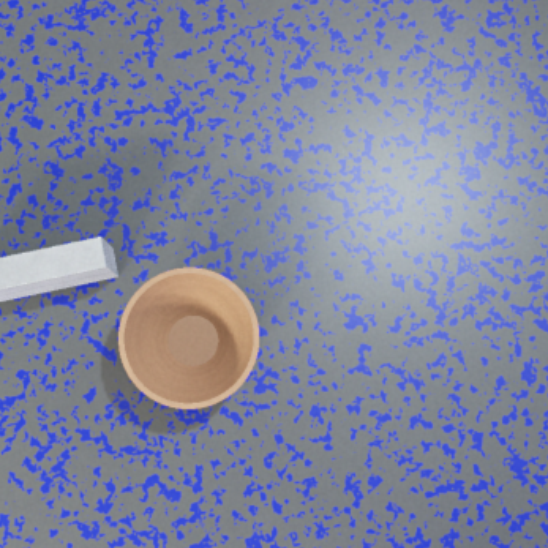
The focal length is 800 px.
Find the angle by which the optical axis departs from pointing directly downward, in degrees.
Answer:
8
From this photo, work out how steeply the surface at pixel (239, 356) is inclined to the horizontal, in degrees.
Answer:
63
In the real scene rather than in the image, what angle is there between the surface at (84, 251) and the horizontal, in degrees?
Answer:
0
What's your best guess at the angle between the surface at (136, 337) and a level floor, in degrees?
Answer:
64
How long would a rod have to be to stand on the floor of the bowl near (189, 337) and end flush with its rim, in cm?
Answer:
5.4
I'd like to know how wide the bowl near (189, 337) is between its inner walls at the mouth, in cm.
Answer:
10.4
